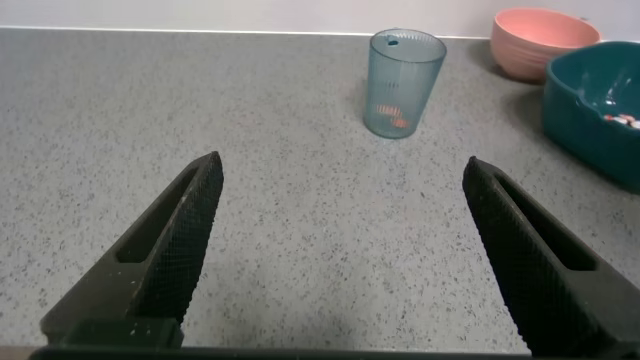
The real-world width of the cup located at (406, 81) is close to 7 centimetres.
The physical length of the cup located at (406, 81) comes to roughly 13 centimetres.
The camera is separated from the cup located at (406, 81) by 35 centimetres.
